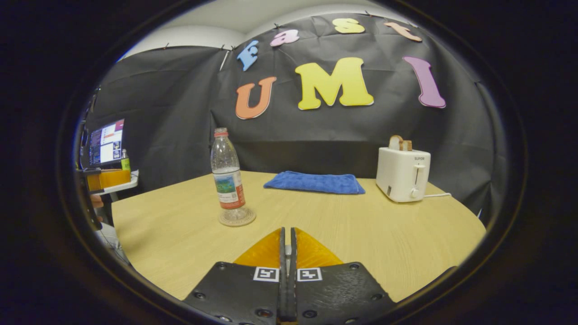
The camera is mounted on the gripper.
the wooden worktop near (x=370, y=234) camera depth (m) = 0.23
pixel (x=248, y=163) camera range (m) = 0.97
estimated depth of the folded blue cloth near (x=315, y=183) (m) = 0.54
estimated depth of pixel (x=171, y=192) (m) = 0.50
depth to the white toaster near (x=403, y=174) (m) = 0.32
